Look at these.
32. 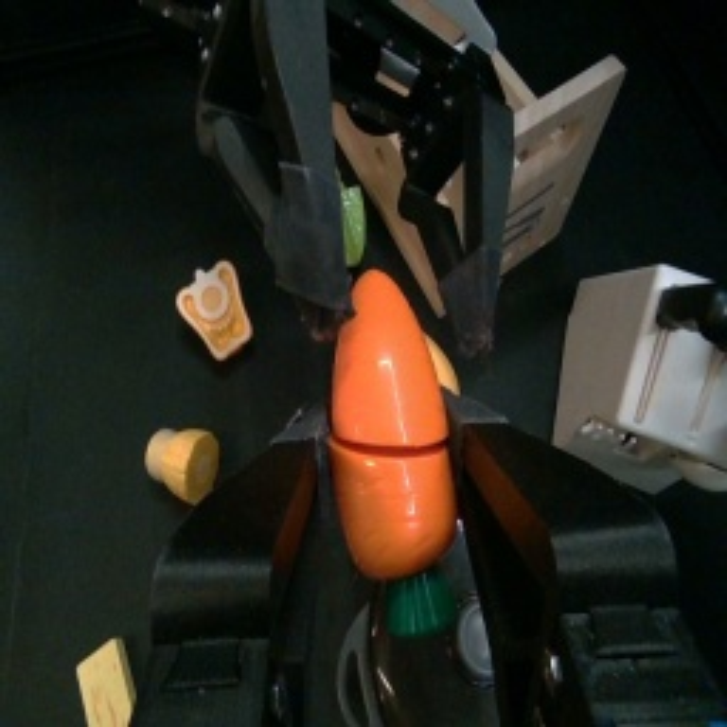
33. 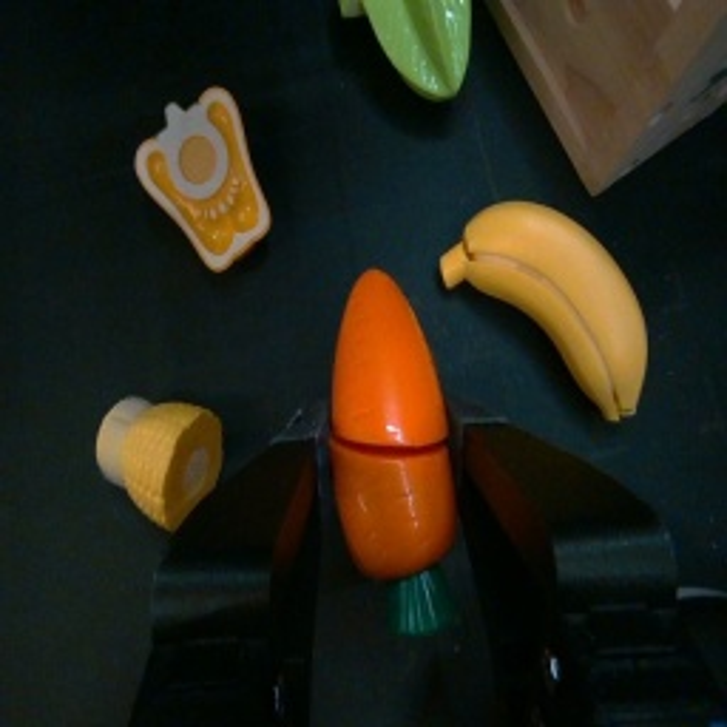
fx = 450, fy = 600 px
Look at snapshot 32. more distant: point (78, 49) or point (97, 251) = point (78, 49)
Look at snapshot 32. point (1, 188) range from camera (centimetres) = 41.6
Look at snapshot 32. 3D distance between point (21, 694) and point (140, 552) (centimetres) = 8.3
